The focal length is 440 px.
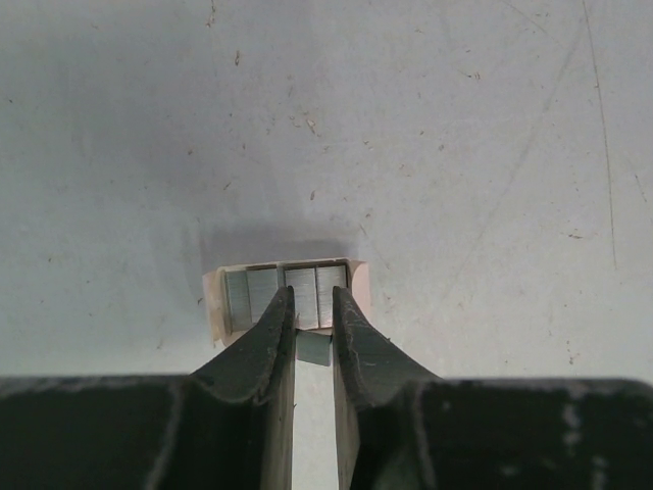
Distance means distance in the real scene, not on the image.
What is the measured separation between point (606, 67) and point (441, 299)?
12.6 cm

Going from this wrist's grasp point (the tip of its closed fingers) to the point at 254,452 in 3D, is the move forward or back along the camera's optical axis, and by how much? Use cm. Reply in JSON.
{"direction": "back", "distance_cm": 9.5}

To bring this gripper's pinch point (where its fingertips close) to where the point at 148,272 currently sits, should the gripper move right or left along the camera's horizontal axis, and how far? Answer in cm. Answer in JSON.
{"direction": "left", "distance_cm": 7.1}

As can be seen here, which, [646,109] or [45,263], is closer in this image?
[45,263]

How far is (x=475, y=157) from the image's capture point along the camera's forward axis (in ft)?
0.633

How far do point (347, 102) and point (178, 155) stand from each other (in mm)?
73

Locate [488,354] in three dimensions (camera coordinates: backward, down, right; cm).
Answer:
(-20.5, 5.1, 7.6)

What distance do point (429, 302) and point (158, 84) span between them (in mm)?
147

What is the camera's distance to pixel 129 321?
0.600 feet

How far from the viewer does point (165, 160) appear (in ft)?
0.581

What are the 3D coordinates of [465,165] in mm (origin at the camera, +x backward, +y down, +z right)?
(-193, -35, 61)

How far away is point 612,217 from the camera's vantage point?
0.204 m

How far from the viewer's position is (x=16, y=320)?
0.177m

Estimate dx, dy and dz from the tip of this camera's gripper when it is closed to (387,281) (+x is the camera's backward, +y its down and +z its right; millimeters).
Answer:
(-46, -2, 31)

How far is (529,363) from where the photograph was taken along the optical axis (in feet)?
0.683

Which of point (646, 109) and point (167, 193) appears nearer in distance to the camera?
point (167, 193)

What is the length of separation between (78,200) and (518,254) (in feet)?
0.628

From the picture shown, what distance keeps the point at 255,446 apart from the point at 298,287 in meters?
0.130

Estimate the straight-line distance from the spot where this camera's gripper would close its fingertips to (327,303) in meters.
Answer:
0.036

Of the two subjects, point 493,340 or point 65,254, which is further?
point 493,340

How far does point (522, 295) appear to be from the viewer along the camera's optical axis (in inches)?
8.02

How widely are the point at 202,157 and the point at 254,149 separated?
0.022 meters

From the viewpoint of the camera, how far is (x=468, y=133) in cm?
19.1

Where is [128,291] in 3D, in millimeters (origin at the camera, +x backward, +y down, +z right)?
(-182, 19, -83)

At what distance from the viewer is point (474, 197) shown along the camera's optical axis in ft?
0.640
